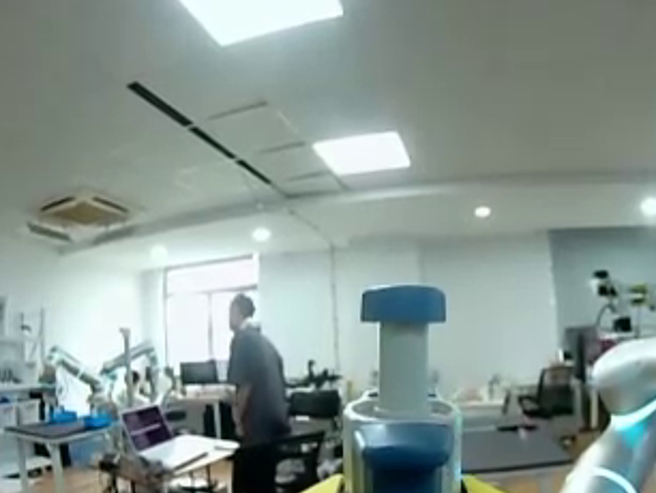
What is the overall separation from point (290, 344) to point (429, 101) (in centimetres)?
359.0

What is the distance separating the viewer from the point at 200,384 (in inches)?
227.59

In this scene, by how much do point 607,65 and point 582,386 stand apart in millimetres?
3480

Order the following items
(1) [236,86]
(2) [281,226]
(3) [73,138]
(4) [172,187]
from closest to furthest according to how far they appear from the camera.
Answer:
(1) [236,86] < (3) [73,138] < (4) [172,187] < (2) [281,226]

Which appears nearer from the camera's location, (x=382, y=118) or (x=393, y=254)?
(x=382, y=118)

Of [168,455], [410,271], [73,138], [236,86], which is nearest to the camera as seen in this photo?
[168,455]

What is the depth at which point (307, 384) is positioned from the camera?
435.5cm

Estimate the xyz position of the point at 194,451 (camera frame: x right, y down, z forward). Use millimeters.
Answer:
(-735, 1032, 2142)

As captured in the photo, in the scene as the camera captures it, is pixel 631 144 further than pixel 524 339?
No

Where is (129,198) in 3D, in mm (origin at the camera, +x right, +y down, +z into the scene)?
(-1783, -477, 3814)

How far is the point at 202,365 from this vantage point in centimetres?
574.4

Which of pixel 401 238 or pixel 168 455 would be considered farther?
pixel 401 238

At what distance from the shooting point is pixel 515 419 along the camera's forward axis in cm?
255.8

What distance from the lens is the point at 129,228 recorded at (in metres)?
4.534

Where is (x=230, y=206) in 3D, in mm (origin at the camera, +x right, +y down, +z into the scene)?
(-934, -391, 4293)

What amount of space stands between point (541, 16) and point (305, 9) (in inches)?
41.24

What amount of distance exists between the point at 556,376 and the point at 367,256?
2.535 metres

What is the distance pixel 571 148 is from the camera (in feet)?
10.129

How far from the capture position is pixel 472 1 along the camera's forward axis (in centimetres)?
171.4

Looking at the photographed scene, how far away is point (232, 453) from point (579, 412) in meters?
3.636

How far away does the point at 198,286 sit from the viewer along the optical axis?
5.898 m

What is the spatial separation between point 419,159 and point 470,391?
2029 mm

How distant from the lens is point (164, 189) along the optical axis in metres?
3.721
